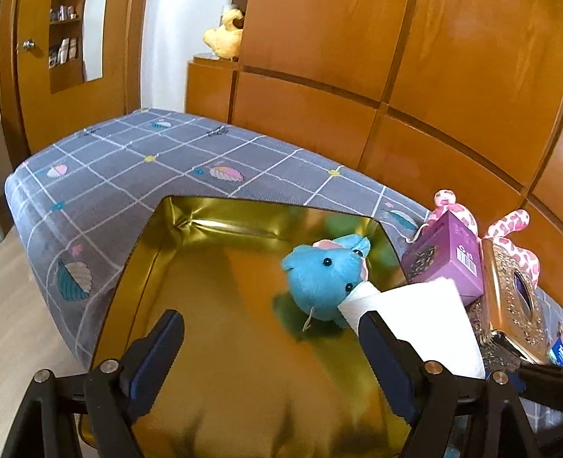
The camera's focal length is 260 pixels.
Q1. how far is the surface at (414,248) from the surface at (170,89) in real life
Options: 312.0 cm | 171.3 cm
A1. 171.3 cm

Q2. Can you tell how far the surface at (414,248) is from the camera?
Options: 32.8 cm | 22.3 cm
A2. 32.8 cm

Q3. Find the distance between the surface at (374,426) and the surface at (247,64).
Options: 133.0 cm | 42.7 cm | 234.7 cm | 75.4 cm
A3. 75.4 cm

